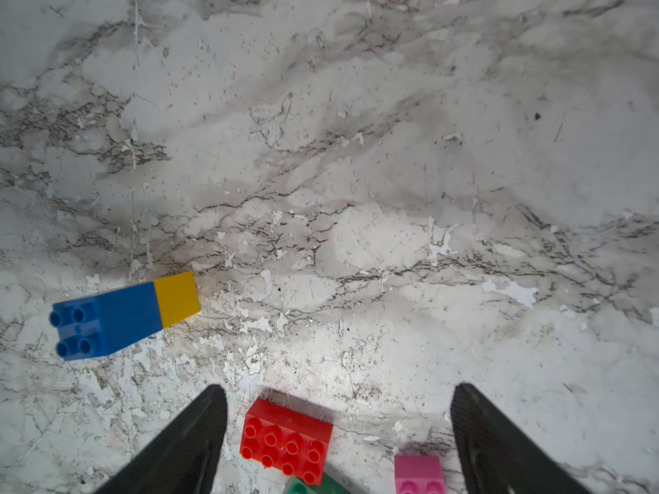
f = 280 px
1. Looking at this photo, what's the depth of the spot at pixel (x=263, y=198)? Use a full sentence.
The distance from the camera to the spot at pixel (x=263, y=198) is 0.209 metres.
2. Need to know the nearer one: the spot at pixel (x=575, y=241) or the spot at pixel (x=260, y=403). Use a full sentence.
Between the spot at pixel (x=575, y=241) and the spot at pixel (x=260, y=403), the one more in the foreground is the spot at pixel (x=575, y=241).
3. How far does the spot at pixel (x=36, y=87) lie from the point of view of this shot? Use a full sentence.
The spot at pixel (x=36, y=87) is at a depth of 0.242 metres.
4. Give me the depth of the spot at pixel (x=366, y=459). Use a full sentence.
Relative to the camera, the spot at pixel (x=366, y=459) sits at a depth of 0.210 metres.
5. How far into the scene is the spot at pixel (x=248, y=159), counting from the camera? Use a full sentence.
From the viewpoint of this photo, the spot at pixel (x=248, y=159) is 0.209 metres away.
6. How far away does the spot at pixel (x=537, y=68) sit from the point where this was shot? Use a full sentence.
Along the camera's viewing axis, the spot at pixel (x=537, y=68) is 0.169 metres out.
